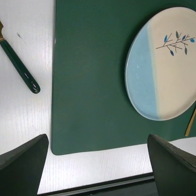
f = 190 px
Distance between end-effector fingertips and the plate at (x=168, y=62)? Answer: 26.7 cm
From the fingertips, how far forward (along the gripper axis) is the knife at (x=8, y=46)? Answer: 14.3 cm
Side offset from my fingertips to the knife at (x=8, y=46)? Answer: 11.6 cm left
